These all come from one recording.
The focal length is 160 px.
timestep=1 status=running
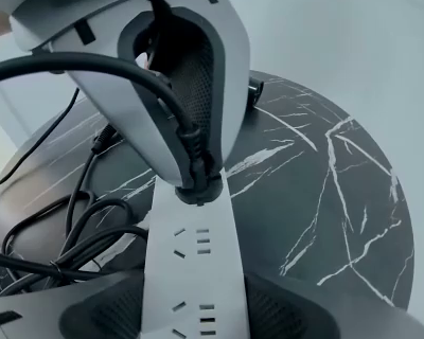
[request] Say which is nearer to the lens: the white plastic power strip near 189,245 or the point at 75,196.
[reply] The white plastic power strip near 189,245
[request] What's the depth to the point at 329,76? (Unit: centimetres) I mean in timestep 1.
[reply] 34.8cm
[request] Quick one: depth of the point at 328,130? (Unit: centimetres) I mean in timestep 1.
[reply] 23.0cm
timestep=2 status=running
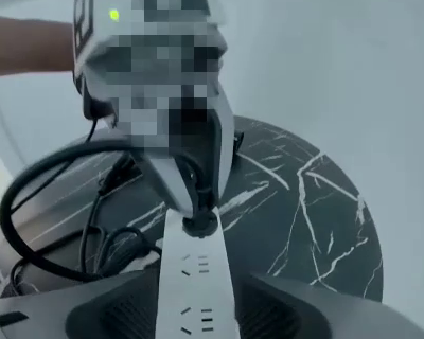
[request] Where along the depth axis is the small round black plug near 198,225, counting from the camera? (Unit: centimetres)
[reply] 13.5cm
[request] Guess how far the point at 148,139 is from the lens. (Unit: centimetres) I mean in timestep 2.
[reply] 9.6cm
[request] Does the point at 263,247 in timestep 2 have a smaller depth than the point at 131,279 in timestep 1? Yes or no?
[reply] No
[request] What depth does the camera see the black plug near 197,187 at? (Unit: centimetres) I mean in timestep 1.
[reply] 10.4cm
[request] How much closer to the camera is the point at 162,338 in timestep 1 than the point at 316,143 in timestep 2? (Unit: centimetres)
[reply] 39.5cm
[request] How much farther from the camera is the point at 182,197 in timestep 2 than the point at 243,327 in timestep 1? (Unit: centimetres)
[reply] 5.8cm
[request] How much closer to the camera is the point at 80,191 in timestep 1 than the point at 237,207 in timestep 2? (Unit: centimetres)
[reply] 6.1cm
